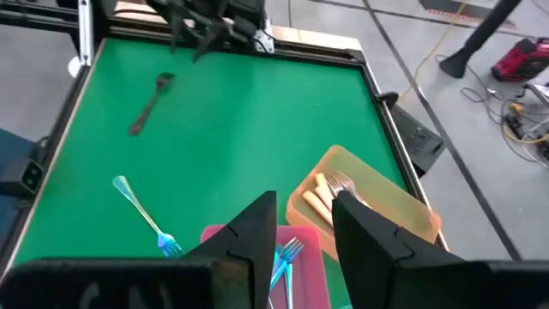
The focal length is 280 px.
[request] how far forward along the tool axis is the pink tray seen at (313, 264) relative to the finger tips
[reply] Something like 27.9 cm.
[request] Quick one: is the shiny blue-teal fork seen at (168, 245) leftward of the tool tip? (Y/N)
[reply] Y.
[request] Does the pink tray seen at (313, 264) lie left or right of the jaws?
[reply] Easy: right.
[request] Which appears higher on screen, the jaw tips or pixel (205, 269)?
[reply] In the image, the jaw tips appear higher than pixel (205, 269).
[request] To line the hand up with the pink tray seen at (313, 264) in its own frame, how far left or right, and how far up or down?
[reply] Shift 4.9 cm to the right and 28.1 cm down.
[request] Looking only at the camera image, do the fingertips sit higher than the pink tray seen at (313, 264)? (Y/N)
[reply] Y.
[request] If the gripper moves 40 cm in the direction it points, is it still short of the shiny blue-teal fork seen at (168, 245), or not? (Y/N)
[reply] N.
